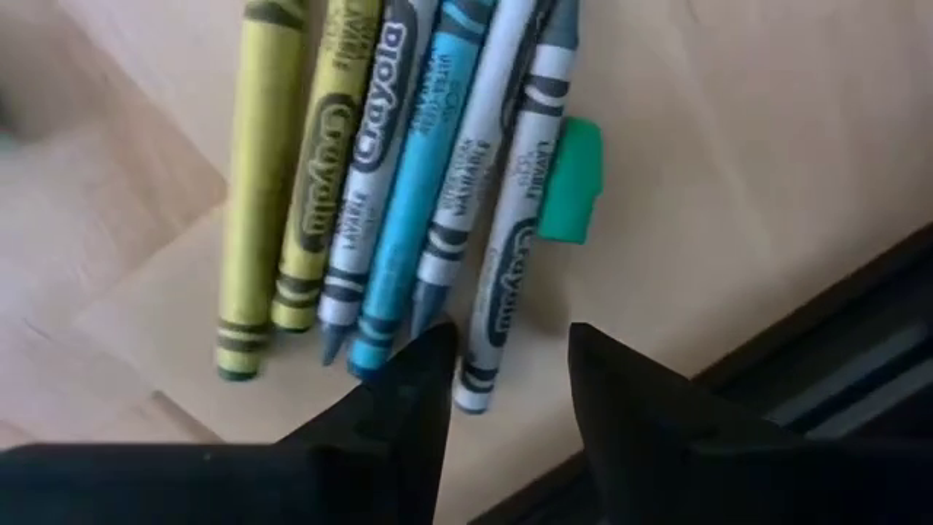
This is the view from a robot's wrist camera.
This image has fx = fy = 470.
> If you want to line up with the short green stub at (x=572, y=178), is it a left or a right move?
Right
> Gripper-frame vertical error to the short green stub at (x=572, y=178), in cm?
3.9 cm up
